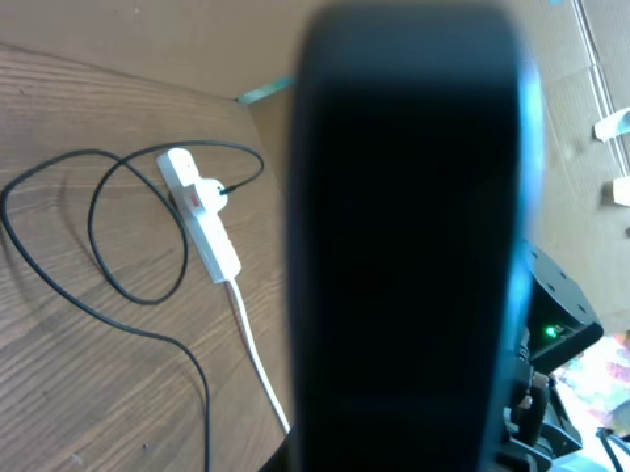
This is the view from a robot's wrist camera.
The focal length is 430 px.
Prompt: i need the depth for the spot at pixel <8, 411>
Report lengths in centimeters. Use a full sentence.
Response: The camera sees the spot at pixel <8, 411> at a depth of 34.7 centimeters.

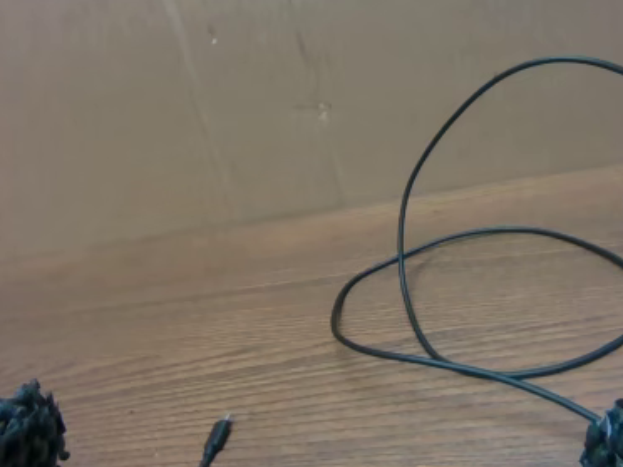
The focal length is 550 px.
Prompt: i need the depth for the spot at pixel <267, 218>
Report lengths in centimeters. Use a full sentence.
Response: The camera sees the spot at pixel <267, 218> at a depth of 69.5 centimeters.

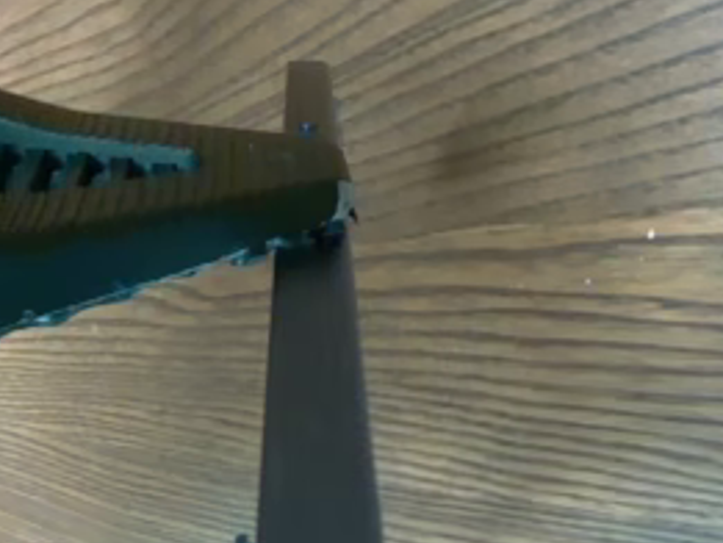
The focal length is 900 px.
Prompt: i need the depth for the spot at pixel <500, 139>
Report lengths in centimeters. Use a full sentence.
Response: The camera sees the spot at pixel <500, 139> at a depth of 22.9 centimeters.

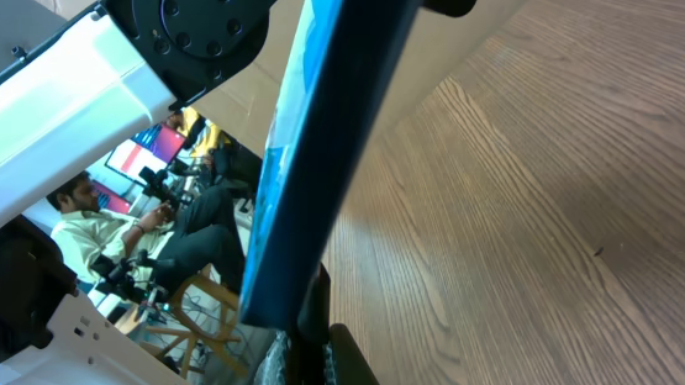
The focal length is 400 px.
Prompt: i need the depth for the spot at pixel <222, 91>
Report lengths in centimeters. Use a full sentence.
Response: The camera sees the spot at pixel <222, 91> at a depth of 76.9 centimeters.

